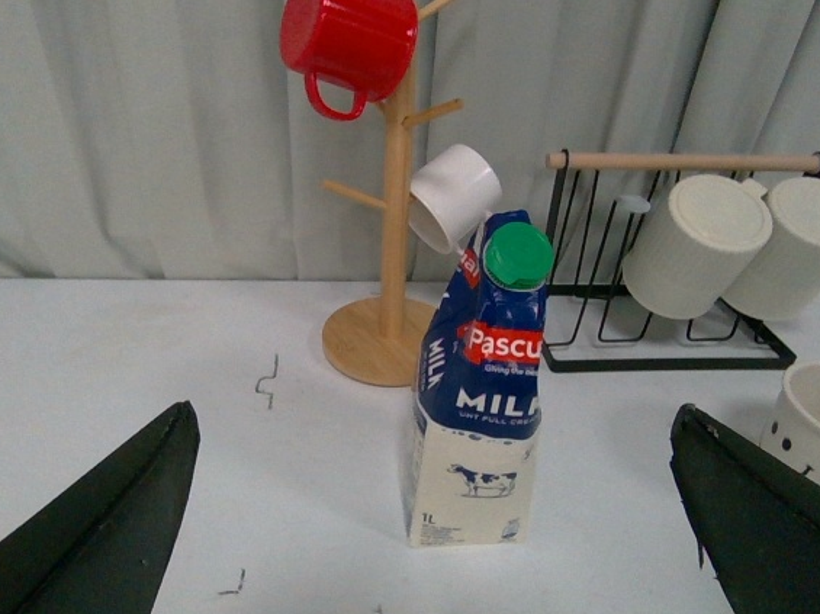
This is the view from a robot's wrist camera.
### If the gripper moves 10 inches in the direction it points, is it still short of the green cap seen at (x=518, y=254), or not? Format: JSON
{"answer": false}

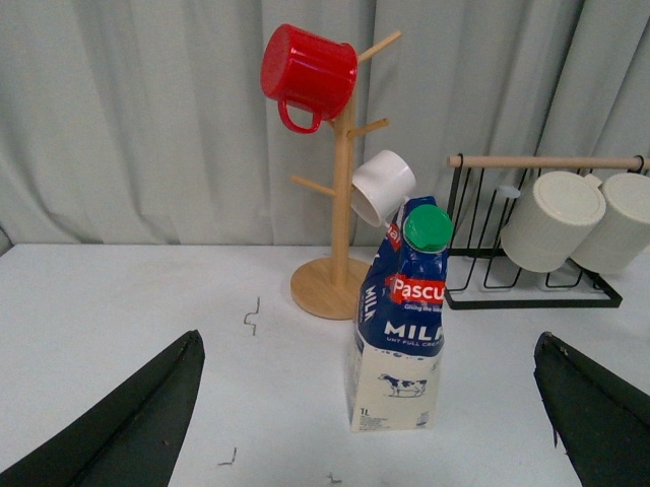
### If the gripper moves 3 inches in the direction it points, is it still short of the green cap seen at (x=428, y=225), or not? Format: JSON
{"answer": true}

